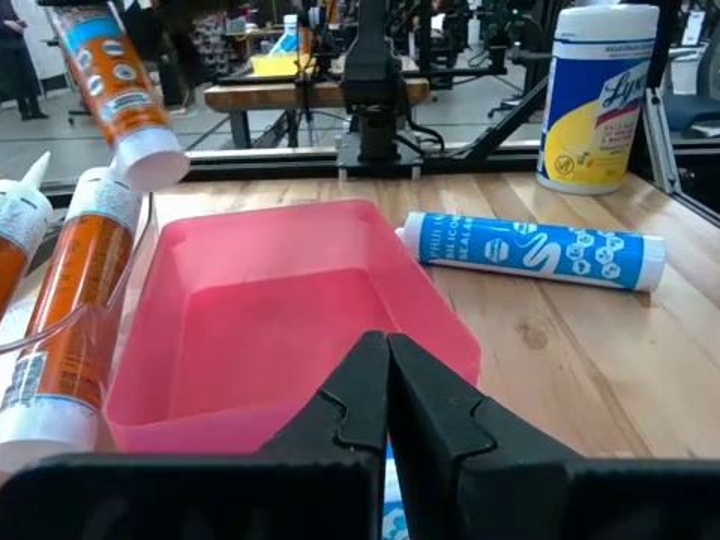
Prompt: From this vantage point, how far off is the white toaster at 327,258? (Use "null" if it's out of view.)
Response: null

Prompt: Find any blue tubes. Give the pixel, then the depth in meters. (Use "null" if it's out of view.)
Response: 534,254, 0.430 meters

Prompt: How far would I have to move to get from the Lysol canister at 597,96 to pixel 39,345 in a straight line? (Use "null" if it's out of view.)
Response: Around 0.614 meters, point to point.

